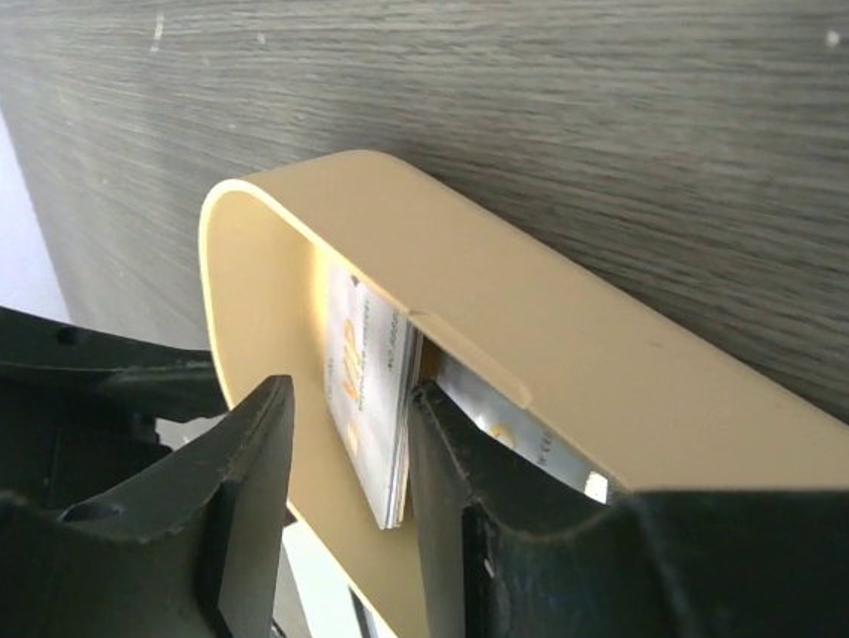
The straight-line distance between the gripper tips and the cream oval tray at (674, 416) is 0.07 m.
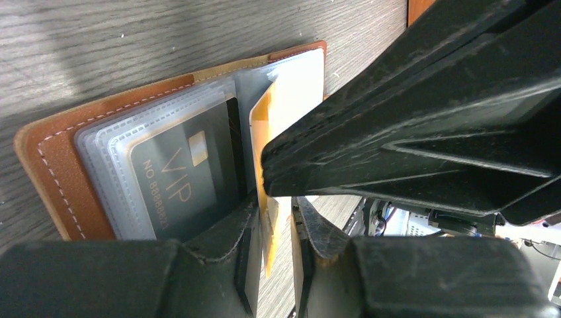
The straight-line distance between the gripper tips and the brown card holder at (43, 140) is 0.10 m.
